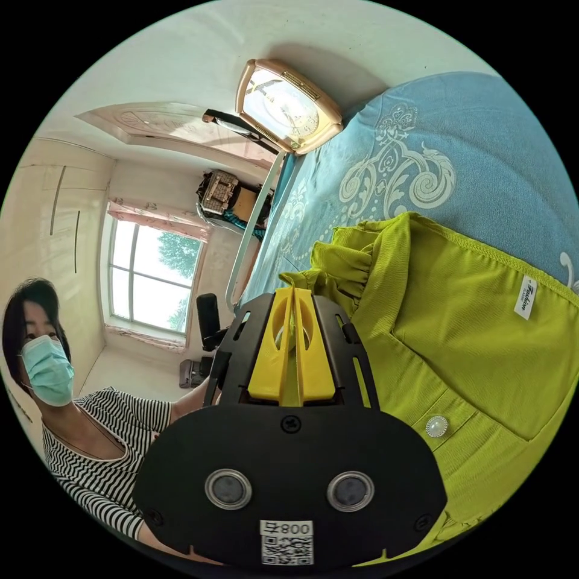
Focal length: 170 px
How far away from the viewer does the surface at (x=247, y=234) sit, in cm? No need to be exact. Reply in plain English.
The range from the camera to the surface at (x=247, y=234) is 92 cm.
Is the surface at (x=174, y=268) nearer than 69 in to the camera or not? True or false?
false
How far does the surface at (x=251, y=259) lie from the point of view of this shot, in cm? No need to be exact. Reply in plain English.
Along the camera's viewing axis, the surface at (x=251, y=259) is 351 cm out.
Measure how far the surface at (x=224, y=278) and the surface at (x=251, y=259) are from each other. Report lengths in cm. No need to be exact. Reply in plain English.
The surface at (x=251, y=259) lies at a distance from the surface at (x=224, y=278) of about 78 cm.
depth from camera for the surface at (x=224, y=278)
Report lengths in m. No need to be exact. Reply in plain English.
The range from the camera to the surface at (x=224, y=278) is 3.61 m.
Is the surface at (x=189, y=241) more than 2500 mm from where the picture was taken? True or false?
true
